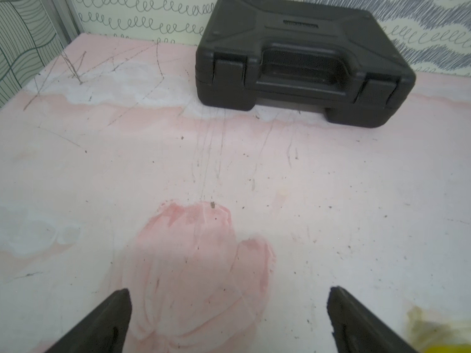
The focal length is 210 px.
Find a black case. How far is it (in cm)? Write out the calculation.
Location: (280, 50)
Edges: (198, 46), (415, 75)
Apparent size = √((415 − 198)² + (75 − 46)²) = 219 px
True size ≈ 22.2 cm
Distance = focal length × true size ÷ apparent size = 210 × 22.2 ÷ 219 = 21.3 cm
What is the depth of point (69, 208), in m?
0.178
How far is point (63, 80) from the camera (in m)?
0.277
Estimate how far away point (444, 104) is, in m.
0.300
